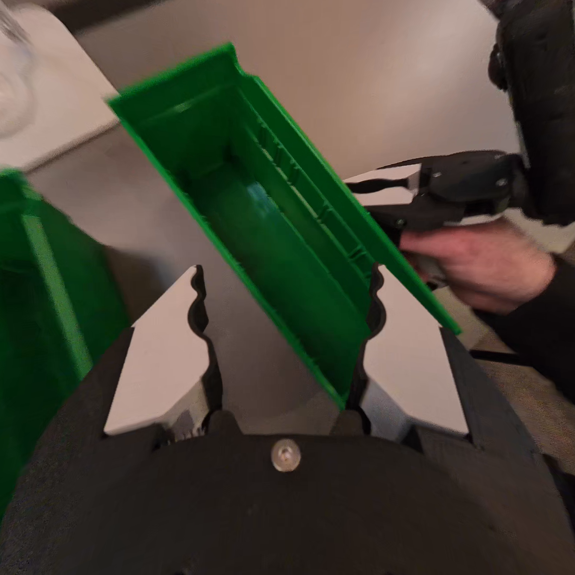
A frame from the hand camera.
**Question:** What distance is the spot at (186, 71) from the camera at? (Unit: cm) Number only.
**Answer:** 17.9

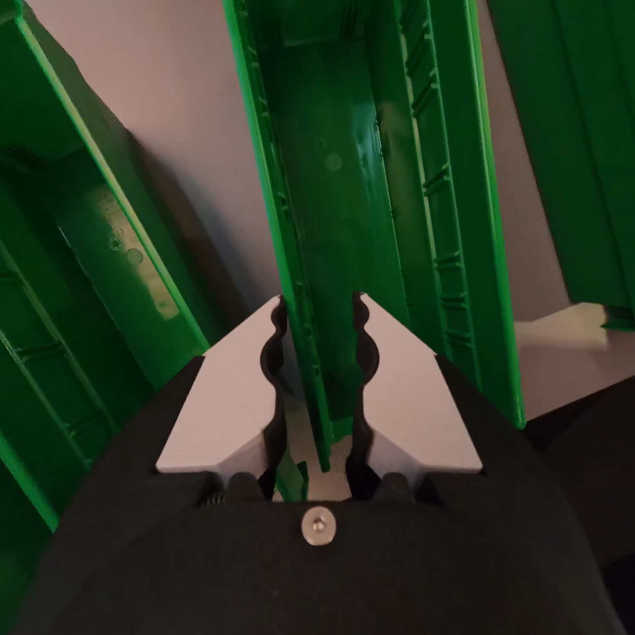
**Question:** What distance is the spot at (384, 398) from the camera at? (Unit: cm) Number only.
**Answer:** 7.7

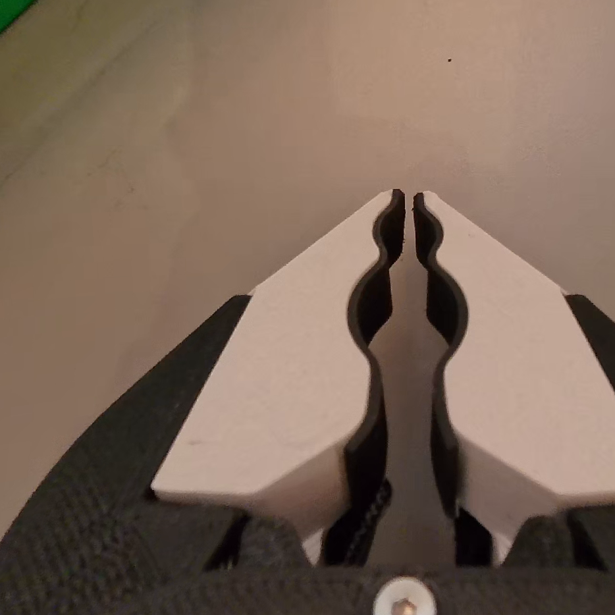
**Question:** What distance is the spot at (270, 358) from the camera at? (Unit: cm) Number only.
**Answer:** 8.6

